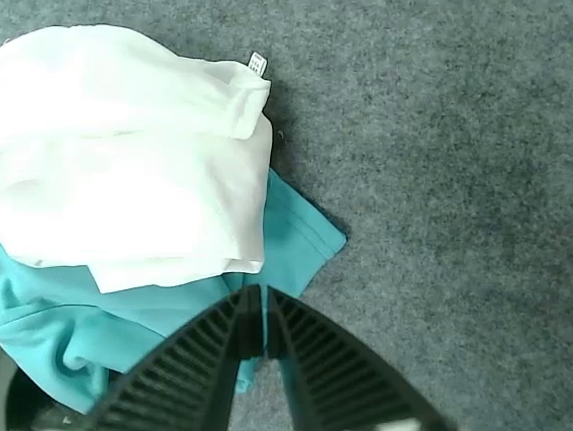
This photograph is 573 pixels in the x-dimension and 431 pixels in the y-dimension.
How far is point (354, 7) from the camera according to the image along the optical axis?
261mm

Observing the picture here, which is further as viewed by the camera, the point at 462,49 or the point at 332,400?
the point at 462,49

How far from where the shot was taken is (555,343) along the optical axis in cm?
26.9

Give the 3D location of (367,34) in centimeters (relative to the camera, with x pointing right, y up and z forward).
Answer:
(4.5, 10.1, 26.1)

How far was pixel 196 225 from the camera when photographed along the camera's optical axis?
199 mm

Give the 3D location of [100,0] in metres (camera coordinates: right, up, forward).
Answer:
(-0.107, 0.124, 0.266)

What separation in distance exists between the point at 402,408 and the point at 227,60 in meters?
0.226

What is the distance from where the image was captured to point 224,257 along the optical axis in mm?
203

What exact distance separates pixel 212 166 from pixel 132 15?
124mm

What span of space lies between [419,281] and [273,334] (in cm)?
16.8

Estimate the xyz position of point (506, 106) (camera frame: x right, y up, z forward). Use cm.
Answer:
(12.2, 6.0, 25.9)

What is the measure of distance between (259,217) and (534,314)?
0.565 ft

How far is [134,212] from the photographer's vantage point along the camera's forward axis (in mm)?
201

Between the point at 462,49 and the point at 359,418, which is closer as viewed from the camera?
the point at 359,418

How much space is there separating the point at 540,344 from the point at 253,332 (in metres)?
0.219

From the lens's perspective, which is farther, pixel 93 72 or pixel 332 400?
pixel 93 72

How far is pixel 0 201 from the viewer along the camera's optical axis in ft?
0.684

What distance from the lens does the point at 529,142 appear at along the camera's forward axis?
260mm

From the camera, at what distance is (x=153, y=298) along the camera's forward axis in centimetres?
22.6

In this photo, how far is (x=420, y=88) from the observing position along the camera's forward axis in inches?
10.30

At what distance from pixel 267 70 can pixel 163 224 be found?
0.116 m
